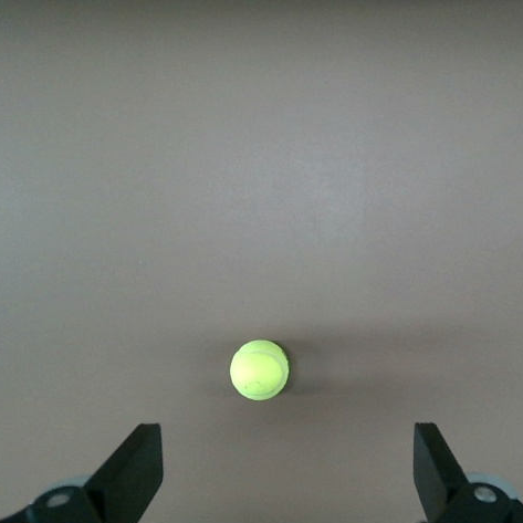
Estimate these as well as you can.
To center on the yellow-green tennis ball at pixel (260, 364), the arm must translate left.
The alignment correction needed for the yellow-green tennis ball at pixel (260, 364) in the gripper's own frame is 50 mm to the left and 64 mm down.
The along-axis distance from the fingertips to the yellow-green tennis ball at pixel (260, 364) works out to 290 mm.
